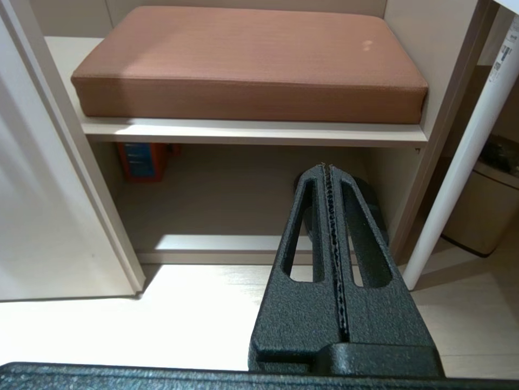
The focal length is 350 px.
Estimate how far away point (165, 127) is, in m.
0.701
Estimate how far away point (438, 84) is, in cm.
65.7
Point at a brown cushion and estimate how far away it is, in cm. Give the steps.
Location: (202, 63)
Edges: (84, 60), (415, 67)
Span in the image = √((415 - 84)² + (67 - 60)²) = 331 px
Physical span ≈ 67.5 cm
Distance from the camera = focal length · physical span / span in the image = 350 · 67.5 / 331 = 71.4 cm
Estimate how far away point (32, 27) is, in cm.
48.9
